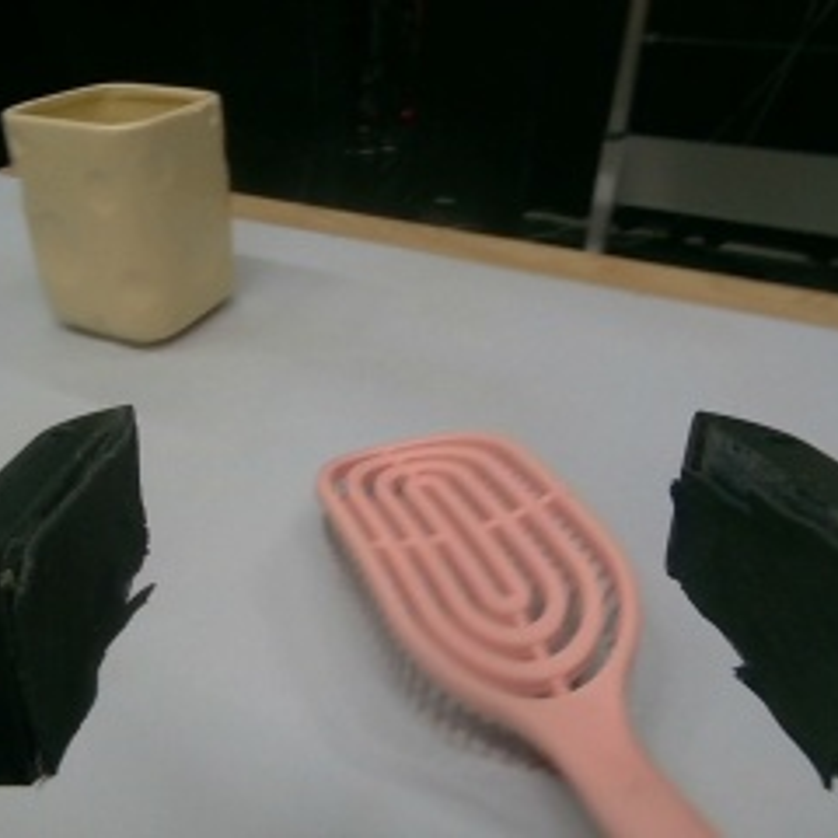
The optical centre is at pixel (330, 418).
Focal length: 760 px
Prompt: In centimeters, what is the displacement from the camera's optical center to the pink hairbrush? Use the axes x right, y down, z forward.
Response: (4.7, 4.3, 21.9)

